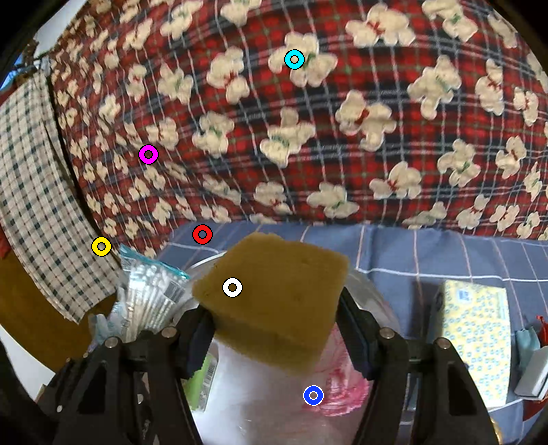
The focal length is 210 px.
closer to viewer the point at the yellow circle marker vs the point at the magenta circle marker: point at the magenta circle marker
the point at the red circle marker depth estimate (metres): 0.415
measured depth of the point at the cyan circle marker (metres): 0.175
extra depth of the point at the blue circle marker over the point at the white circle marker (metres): 0.028
